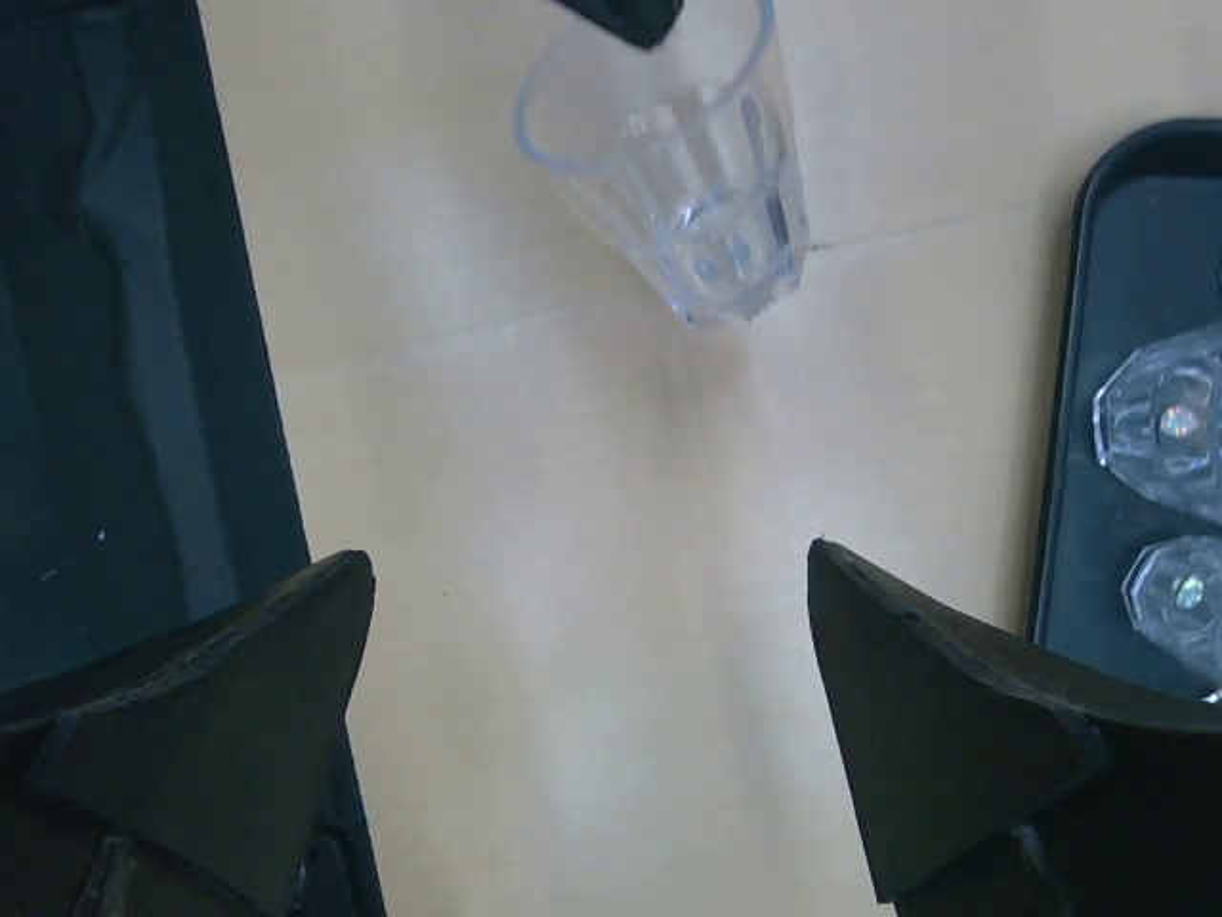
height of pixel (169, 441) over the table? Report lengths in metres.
0.000 m.
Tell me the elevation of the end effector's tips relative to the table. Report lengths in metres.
0.192 m.
